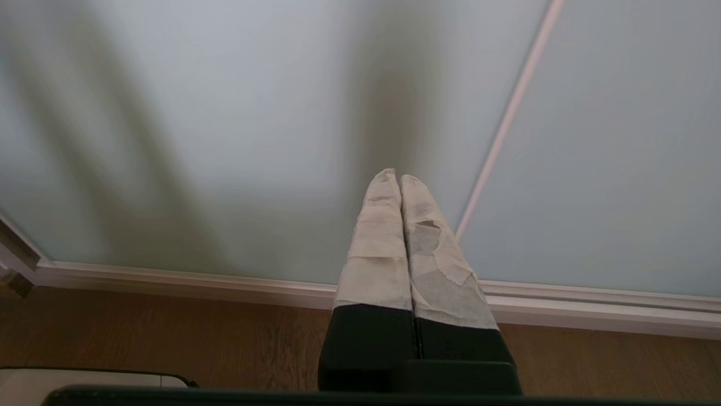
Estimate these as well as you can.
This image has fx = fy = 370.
Input: Pixel (x=466, y=235) or the brown wood floor at (x=169, y=338), farther from camera? Reply in plain English.
Output: The brown wood floor at (x=169, y=338), it's more distant.
Input: Pixel (x=54, y=287) or pixel (x=24, y=201), farther from camera? Reply in plain English.
Output: Pixel (x=54, y=287), it's more distant.
Input: Pixel (x=695, y=94) or pixel (x=68, y=164), farther from camera? Reply in plain English.
Output: Pixel (x=68, y=164), it's more distant.
Input: Pixel (x=630, y=322) or pixel (x=478, y=159), farther from camera? Reply in plain English.
Output: Pixel (x=630, y=322), it's more distant.
